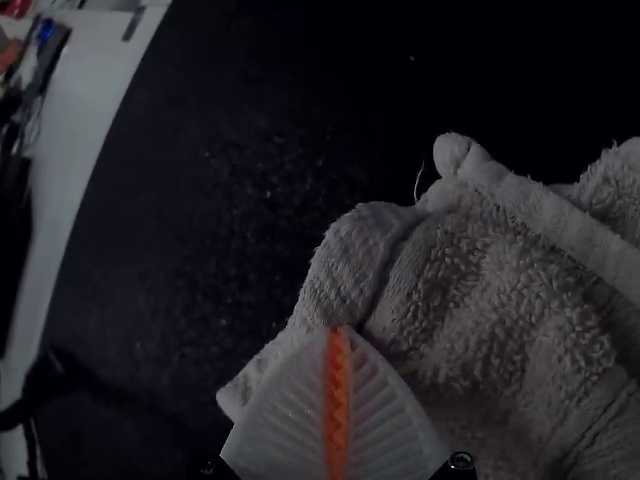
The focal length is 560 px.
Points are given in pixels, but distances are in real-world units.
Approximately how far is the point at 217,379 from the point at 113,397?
130 mm

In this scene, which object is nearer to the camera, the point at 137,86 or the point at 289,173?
the point at 289,173

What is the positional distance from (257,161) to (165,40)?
223mm

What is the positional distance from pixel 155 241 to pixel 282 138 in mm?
120

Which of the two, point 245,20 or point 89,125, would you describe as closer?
point 245,20

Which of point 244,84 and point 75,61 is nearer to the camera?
point 244,84

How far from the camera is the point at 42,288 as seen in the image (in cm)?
57.3

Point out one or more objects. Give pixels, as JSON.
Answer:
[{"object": "towel", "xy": [479, 289]}]

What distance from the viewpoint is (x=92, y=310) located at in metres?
0.38

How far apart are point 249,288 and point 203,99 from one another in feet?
0.46

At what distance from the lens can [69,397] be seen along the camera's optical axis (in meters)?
0.39

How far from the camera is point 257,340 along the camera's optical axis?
0.22 m

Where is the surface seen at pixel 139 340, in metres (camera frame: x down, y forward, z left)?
(0.052, 0.302, 0.109)

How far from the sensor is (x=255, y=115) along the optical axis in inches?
10.19

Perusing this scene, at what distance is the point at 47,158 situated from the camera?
723mm

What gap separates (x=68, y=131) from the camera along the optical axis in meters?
0.64

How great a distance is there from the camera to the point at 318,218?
0.21 m

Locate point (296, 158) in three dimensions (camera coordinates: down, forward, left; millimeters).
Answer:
(-38, 225, 13)
